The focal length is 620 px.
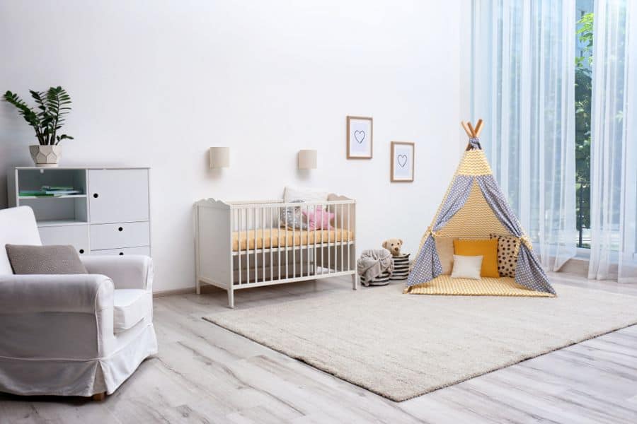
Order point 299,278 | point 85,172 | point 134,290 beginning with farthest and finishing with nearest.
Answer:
point 299,278 → point 85,172 → point 134,290

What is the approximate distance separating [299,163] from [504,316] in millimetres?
2096

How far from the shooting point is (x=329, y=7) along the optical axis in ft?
17.3

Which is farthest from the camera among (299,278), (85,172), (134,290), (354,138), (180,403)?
(354,138)

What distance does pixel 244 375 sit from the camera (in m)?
2.82

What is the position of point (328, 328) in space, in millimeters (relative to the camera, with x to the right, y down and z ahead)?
(55, 675, 3611)

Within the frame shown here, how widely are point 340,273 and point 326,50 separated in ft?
6.31

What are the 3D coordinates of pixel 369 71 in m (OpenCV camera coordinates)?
(0.45, -1.27, 5.59)

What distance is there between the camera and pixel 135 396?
8.42ft

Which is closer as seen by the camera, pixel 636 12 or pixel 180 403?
pixel 180 403

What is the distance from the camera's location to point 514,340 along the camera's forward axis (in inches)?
131

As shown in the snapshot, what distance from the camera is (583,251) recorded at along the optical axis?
5461mm

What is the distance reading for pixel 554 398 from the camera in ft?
8.27

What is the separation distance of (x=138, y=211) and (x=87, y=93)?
879mm

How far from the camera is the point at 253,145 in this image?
4883 mm

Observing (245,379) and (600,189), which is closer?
(245,379)

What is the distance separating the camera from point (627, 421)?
90.4 inches

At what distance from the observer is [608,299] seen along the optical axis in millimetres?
4363

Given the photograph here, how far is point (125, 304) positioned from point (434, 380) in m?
1.38

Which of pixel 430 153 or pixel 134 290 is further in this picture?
pixel 430 153

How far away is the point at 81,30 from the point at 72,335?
2411mm

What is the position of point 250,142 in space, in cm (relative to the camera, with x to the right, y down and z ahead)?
(-53, -55, 487)

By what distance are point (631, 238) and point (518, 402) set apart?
3.06 meters
